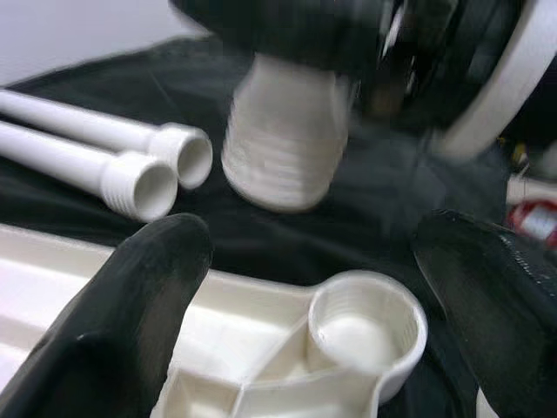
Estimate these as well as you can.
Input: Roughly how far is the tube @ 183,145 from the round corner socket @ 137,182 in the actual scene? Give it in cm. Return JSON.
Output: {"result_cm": 4.6}
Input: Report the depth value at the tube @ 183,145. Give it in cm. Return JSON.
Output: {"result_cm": 26.1}
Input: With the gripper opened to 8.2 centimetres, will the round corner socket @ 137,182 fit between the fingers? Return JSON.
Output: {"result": true}
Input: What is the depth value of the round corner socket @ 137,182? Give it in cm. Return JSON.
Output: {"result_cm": 23.3}
